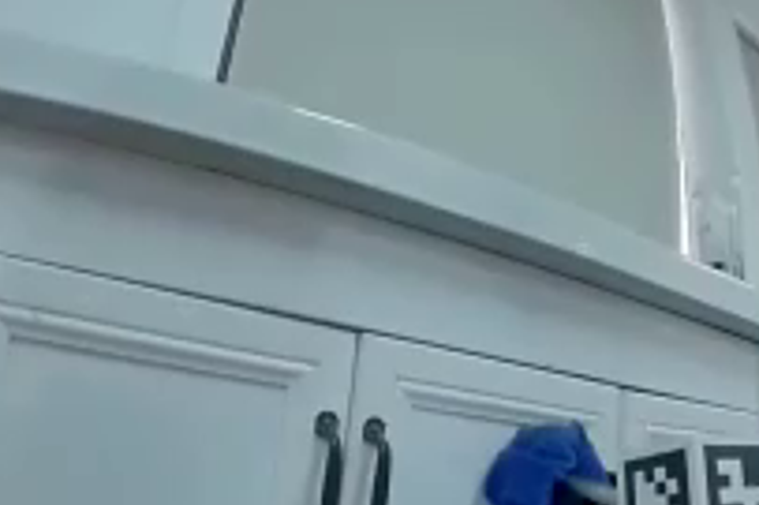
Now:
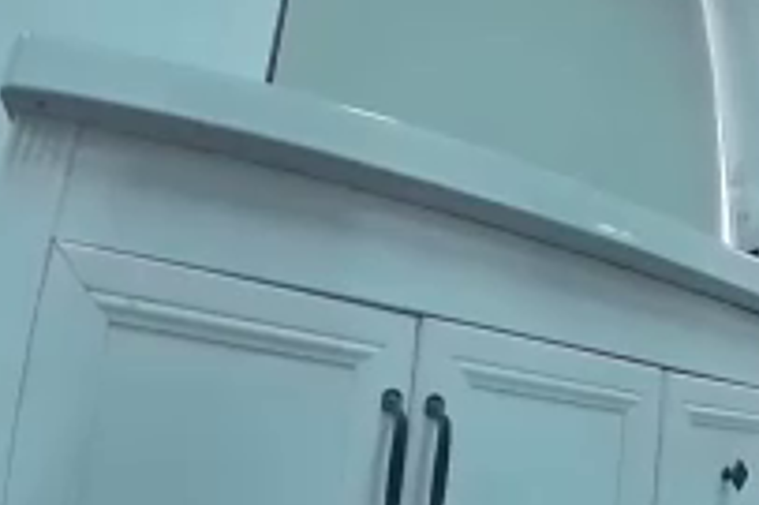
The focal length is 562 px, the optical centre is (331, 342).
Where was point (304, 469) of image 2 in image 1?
[229, 498]
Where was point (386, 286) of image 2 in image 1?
[322, 299]
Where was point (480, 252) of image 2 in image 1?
[426, 263]
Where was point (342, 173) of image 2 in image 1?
[274, 176]
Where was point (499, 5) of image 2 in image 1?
[460, 14]
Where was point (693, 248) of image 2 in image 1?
[654, 261]
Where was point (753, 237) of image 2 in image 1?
[715, 250]
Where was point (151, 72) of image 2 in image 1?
[66, 62]
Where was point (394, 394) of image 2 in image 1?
[329, 417]
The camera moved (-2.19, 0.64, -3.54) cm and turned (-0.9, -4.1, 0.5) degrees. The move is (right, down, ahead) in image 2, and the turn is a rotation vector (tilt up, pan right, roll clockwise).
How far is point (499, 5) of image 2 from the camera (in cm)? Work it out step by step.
Match in image 1: (460, 14)
Lens distortion: too large to triangulate
Estimated depth: about 137.4 cm
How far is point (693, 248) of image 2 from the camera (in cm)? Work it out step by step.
Match in image 1: (654, 261)
Lens distortion: too large to triangulate
Estimated depth: about 52.7 cm
